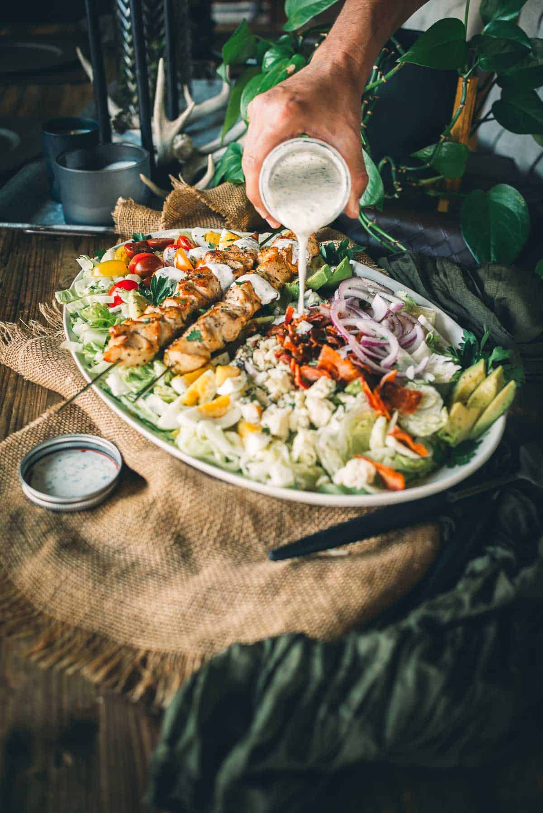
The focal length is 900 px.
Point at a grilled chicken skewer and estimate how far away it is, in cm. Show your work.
Position in the image: (177, 308)
Endpoints: (105, 360), (250, 249)
Span in pixels = √((250 − 105)² + (360 − 249)²) = 183 px
True span ≈ 14.9 cm
Distance = focal length × true span / span in pixels = 900 × 14.9 / 183 = 73.3 cm
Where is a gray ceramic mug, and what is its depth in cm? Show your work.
Position in the image: (100, 181)
Endpoints: (62, 201), (148, 157)
Span in pixels = √((148 − 62)² + (201 − 157)²) = 97 px
True span ≈ 10.0 cm
Distance = focal length × true span / span in pixels = 900 × 10.0 / 97 = 92.8 cm
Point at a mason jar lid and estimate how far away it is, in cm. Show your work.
Position in the image: (70, 471)
Endpoints: (20, 481), (122, 462)
Span in pixels = √((122 − 20)² + (481 − 462)²) = 104 px
True span ≈ 7.4 cm
Distance = focal length × true span / span in pixels = 900 × 7.4 / 104 = 64.0 cm
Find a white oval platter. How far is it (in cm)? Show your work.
Position in the image: (321, 498)
Endpoints: (92, 388), (497, 443)
Span in pixels = √((497 − 92)² + (443 − 388)²) = 409 px
True span ≈ 27.6 cm
Distance = focal length × true span / span in pixels = 900 × 27.6 / 409 = 60.7 cm
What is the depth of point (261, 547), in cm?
59.1
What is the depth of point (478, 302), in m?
0.760
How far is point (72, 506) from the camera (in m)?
0.615
